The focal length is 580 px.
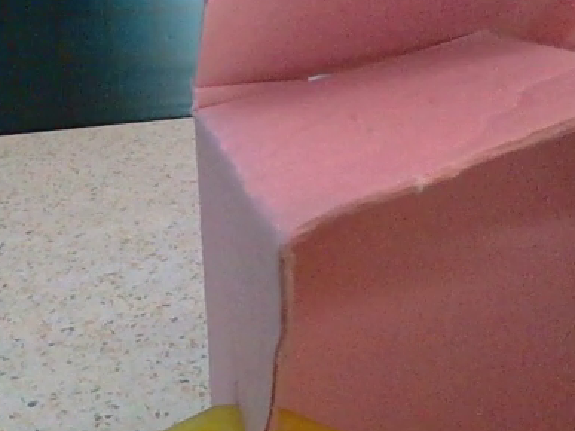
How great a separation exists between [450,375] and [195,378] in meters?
0.130

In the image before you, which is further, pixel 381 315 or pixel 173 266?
pixel 173 266

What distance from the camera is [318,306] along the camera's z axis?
104 millimetres

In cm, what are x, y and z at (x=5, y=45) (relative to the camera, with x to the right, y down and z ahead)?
(-21.7, -13.1, 43.1)

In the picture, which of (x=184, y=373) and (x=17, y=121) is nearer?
(x=184, y=373)

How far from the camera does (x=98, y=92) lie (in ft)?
1.546

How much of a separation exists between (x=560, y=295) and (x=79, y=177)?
1.095ft

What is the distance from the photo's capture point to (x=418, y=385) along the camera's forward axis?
12.7 centimetres

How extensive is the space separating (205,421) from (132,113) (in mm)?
439

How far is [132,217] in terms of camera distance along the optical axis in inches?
13.62

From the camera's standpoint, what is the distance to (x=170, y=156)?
1.409ft

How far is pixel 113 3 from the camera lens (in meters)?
0.445

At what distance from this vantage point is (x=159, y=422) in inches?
8.36

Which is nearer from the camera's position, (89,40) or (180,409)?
(180,409)

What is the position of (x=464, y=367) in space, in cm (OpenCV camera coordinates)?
(3.9, 3.4, 13.1)

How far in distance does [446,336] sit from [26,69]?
1.391 ft

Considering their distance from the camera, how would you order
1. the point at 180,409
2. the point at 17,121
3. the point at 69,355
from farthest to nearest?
1. the point at 17,121
2. the point at 69,355
3. the point at 180,409

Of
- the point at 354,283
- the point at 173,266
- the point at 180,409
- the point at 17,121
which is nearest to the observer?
the point at 354,283

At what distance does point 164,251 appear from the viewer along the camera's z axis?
1.031 feet

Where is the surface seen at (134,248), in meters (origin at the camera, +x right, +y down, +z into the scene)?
(-0.085, 0.019, 0.316)

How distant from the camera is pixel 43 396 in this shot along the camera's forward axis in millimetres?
220

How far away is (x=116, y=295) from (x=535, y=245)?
20.8 cm

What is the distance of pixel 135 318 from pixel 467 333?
6.98 inches
